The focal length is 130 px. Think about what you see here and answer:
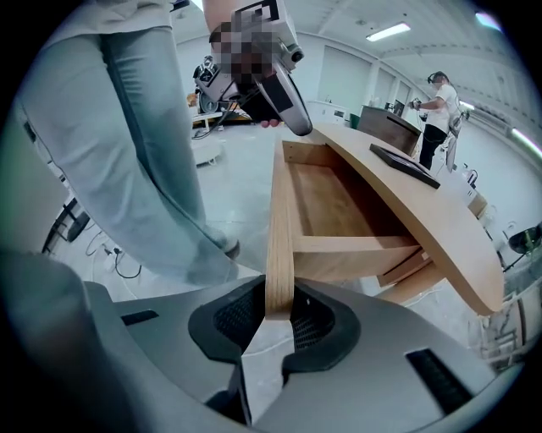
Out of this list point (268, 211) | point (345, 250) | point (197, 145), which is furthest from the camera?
point (197, 145)

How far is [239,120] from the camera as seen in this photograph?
2.706 metres

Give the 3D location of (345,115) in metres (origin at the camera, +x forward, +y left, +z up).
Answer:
(2.672, -1.802, 2.696)

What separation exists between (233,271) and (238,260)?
0.259 ft

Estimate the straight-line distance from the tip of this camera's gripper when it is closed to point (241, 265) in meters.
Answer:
0.415

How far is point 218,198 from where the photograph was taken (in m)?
0.760

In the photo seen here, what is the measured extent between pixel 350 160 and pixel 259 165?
1035mm

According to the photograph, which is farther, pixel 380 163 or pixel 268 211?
pixel 268 211

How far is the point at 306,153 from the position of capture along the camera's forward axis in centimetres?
32.7

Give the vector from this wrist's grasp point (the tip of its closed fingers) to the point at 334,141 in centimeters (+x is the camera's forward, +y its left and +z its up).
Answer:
(13.4, -12.8, 21.3)

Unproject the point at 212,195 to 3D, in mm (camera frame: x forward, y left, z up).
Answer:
(772, 424, 127)

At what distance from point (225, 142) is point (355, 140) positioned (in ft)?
5.871

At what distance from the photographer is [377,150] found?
0.721 feet

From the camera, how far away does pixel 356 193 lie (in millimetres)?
253

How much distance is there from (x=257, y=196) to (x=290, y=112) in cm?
69.2

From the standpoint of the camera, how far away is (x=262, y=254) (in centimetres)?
53.5

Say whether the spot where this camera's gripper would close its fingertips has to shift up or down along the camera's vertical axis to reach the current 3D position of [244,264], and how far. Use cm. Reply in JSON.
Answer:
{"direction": "down", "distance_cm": 14.9}

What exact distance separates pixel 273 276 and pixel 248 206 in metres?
0.669

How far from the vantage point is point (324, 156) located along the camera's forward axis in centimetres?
34.1

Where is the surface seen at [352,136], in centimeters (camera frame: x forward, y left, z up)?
(36.1, -25.7, 27.2)

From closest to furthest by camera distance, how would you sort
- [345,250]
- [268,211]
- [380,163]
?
[345,250], [380,163], [268,211]

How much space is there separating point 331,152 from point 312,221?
0.857 feet

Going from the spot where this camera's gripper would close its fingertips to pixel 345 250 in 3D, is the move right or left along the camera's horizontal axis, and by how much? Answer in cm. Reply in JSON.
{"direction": "right", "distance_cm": 6.9}

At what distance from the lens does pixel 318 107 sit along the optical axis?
256.5cm

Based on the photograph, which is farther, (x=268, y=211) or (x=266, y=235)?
(x=268, y=211)

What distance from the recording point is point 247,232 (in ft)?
1.989

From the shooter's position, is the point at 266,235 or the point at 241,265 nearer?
the point at 241,265
